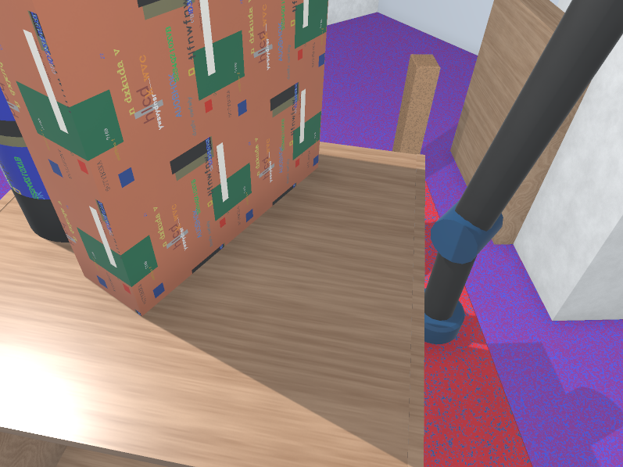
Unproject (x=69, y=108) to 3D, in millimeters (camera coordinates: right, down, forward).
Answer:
(-99, -51, 194)

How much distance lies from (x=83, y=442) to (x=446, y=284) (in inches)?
16.67

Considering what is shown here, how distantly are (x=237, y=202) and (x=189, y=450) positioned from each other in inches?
6.28

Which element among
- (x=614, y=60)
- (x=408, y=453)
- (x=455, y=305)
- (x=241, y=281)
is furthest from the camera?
(x=614, y=60)

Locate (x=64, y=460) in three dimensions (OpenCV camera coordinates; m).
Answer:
(-0.256, 0.235, 0.489)

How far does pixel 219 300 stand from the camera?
12.02 inches

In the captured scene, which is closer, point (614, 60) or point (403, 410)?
point (403, 410)

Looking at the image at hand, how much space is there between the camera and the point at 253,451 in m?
0.238

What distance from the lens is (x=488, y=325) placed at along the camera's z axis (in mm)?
1476

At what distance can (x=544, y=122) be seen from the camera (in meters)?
0.388

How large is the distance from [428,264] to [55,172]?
57.8 centimetres

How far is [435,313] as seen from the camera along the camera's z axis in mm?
597

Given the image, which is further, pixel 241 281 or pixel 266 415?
pixel 241 281

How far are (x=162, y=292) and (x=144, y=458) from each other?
9.9 centimetres

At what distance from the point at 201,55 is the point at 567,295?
145.7 centimetres

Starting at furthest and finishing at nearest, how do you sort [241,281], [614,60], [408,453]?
1. [614,60]
2. [241,281]
3. [408,453]

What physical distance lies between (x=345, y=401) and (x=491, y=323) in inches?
53.26

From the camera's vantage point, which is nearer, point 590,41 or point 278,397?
point 278,397

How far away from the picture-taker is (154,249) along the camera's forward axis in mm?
276

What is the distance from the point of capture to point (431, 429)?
0.537 meters

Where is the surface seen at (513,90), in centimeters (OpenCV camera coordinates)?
(67.7, -47.8, 157.9)

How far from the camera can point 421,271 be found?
33.0 centimetres

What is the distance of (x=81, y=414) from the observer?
24.8 cm
